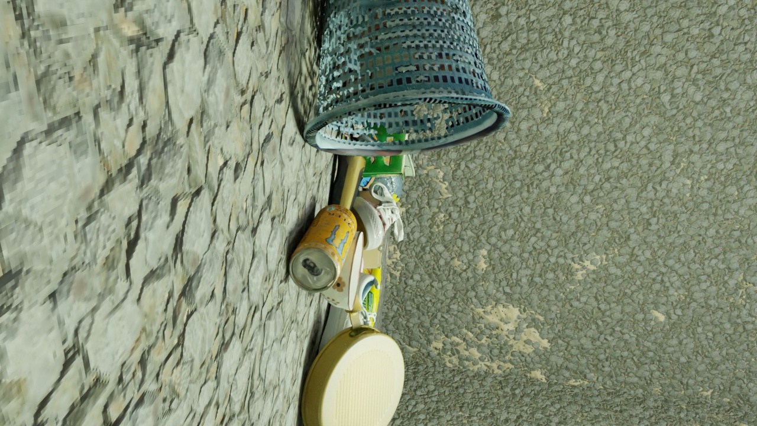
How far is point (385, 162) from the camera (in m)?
0.874
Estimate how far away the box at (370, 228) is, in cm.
114.4
